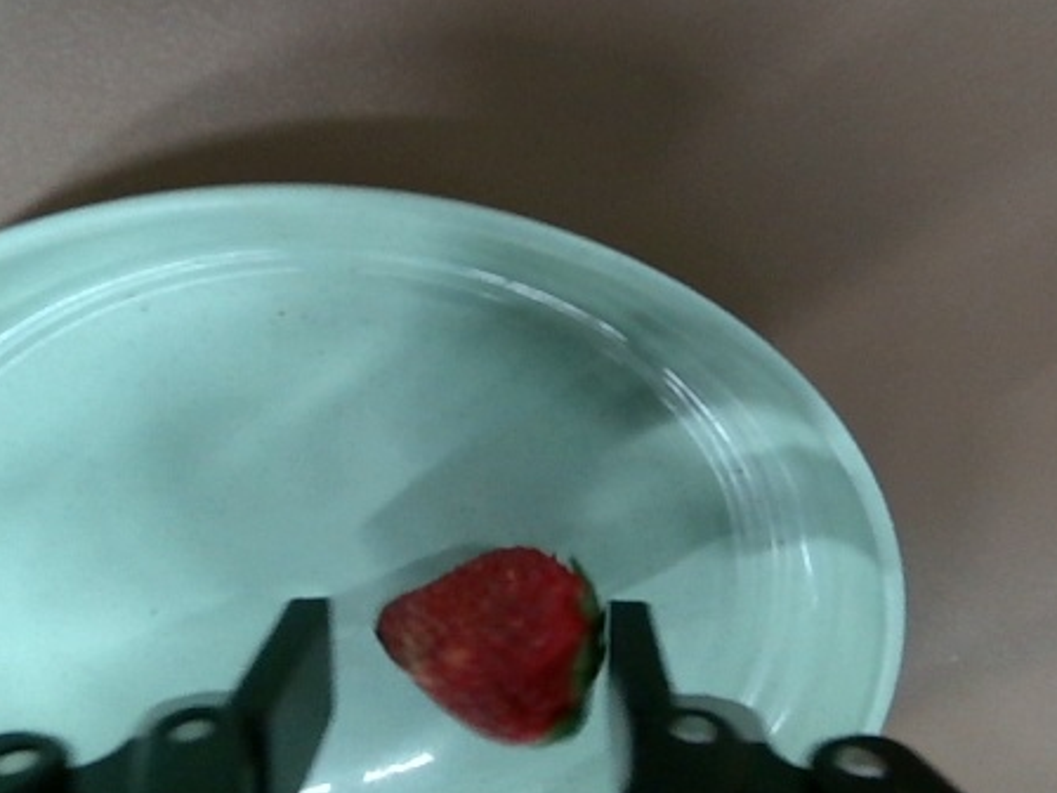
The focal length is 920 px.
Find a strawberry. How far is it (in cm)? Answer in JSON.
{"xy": [499, 640], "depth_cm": 14.6}
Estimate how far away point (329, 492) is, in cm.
15.8
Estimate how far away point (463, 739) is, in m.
0.189
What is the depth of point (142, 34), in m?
0.126
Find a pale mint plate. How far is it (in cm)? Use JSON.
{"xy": [62, 459], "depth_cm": 14.9}
